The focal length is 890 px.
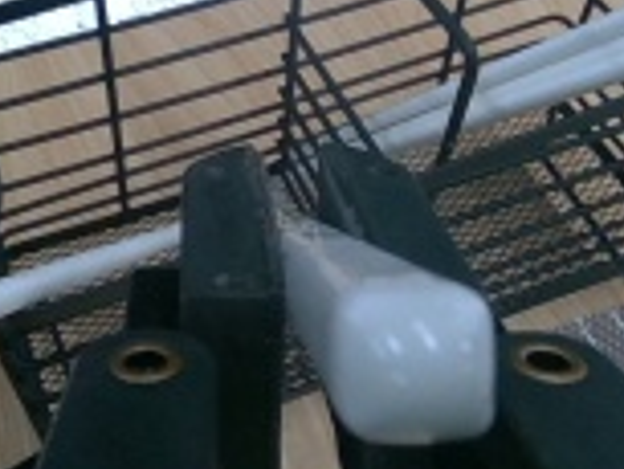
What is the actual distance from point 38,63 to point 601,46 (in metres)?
0.23

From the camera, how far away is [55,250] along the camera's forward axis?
1.006 feet

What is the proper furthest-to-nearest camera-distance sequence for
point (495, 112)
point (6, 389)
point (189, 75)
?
point (189, 75) → point (6, 389) → point (495, 112)

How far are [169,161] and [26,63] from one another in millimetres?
87

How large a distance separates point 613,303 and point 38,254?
198 millimetres

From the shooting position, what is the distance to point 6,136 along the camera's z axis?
33.7cm

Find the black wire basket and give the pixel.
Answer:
[548,189]

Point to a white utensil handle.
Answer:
(389, 332)

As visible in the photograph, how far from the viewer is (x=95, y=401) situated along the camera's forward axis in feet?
0.22

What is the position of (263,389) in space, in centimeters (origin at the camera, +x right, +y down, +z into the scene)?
(-0.5, 1.4, 8.2)

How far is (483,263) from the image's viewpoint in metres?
0.32

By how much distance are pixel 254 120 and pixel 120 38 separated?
0.07 metres

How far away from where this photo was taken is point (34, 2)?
20.2cm

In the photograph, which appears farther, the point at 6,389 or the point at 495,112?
the point at 6,389

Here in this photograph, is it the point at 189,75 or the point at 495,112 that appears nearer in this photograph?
the point at 495,112

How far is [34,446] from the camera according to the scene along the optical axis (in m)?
0.27

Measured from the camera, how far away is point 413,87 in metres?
0.37

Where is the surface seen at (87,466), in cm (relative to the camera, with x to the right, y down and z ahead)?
(-1.5, 1.6, 6.0)

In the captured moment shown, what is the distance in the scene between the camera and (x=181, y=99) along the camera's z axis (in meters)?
0.35
